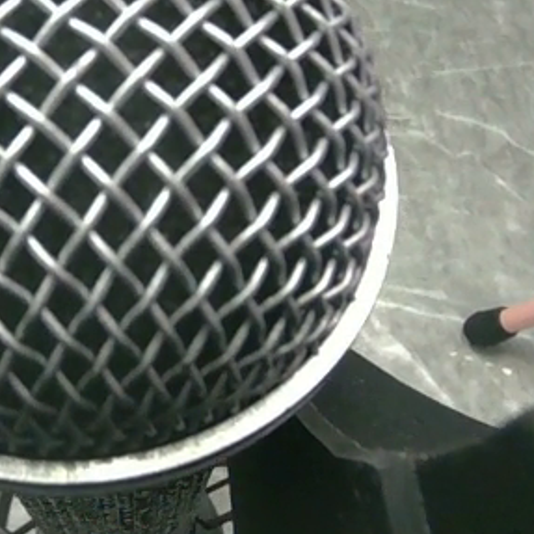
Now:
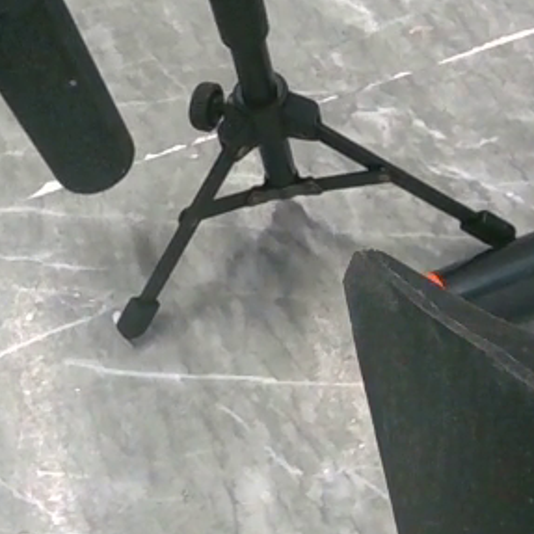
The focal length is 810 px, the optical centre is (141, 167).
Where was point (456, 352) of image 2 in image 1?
on the gripper
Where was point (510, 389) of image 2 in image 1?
on the gripper
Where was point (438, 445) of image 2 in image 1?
on the gripper
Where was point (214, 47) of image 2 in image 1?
hidden
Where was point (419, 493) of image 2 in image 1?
on the gripper
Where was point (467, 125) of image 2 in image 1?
out of view
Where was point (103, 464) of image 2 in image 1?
out of view
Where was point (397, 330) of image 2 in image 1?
on the gripper
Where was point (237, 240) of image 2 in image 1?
out of view
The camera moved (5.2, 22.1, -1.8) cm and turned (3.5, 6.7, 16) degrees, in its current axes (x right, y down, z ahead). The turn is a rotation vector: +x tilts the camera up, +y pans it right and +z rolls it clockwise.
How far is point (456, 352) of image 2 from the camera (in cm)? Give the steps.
In image 1: it moves with the camera, so can't triangulate
Depth ~ 9.8 cm
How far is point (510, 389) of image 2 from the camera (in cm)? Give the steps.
In image 1: it moves with the camera, so can't triangulate
Depth ~ 8.4 cm
